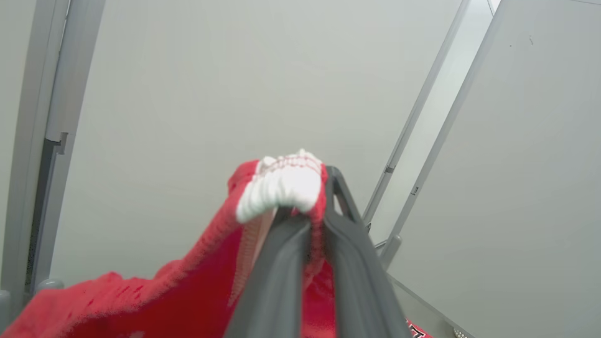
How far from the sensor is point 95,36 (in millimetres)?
410

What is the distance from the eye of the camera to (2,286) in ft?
1.548

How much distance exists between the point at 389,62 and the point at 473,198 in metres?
0.485

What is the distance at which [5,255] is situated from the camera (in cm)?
45.9

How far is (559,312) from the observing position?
0.758m

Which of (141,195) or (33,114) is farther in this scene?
(141,195)

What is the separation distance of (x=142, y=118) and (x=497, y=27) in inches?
38.43

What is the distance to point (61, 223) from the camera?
498mm

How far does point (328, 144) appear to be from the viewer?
84.0 cm

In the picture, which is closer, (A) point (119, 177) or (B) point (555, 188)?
(A) point (119, 177)

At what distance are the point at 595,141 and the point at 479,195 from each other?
31.6cm

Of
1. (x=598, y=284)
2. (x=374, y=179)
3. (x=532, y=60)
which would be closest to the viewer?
(x=598, y=284)

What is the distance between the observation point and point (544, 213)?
77.7 cm

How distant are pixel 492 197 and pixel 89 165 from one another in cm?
97.5

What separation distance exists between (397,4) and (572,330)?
0.978m

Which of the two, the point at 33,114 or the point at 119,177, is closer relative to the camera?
the point at 33,114

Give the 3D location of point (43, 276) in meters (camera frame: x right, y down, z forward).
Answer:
(-0.415, 0.175, 0.516)

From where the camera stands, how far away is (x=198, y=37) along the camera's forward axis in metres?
0.496

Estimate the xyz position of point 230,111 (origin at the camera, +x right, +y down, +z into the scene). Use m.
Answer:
(-0.134, -0.113, 0.596)

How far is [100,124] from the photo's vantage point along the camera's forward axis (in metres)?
0.468

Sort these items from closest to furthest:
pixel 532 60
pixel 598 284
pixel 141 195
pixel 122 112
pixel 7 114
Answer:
pixel 7 114 < pixel 122 112 < pixel 141 195 < pixel 598 284 < pixel 532 60

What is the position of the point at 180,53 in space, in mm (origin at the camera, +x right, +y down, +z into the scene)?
(-190, -185, 489)

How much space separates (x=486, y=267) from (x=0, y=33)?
1.133 meters
